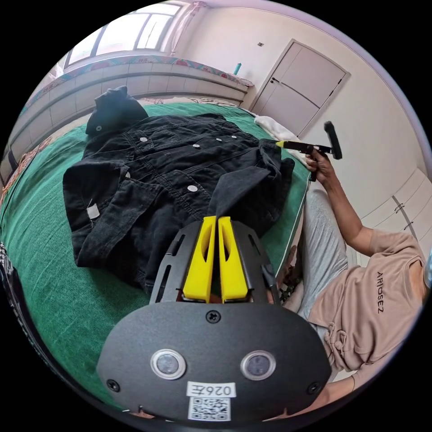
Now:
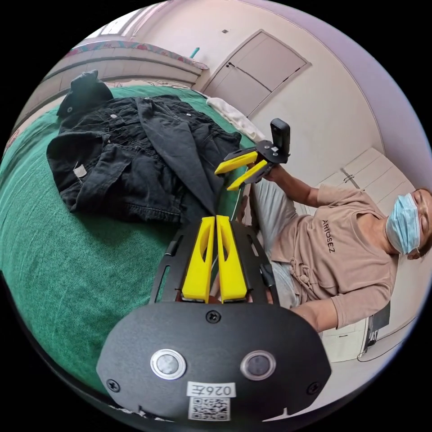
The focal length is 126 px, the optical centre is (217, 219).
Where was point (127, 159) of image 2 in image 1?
[143, 204]
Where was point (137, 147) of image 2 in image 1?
[158, 187]
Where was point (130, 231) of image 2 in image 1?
[136, 297]
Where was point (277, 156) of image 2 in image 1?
moved
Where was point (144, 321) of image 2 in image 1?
on the gripper
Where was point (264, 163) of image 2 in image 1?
moved
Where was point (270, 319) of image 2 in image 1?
on the gripper
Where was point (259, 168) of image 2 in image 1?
moved
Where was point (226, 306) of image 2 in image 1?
on the gripper
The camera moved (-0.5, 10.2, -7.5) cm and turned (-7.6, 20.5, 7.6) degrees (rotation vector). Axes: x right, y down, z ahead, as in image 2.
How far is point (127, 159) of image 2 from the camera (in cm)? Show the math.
Same point in image 1: (143, 204)
Lens distortion: too large to triangulate
Depth by eye ≈ 21.7 cm
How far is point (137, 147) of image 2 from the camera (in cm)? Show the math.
Same point in image 1: (158, 187)
Lens distortion: too large to triangulate
Depth by eye ≈ 24.4 cm
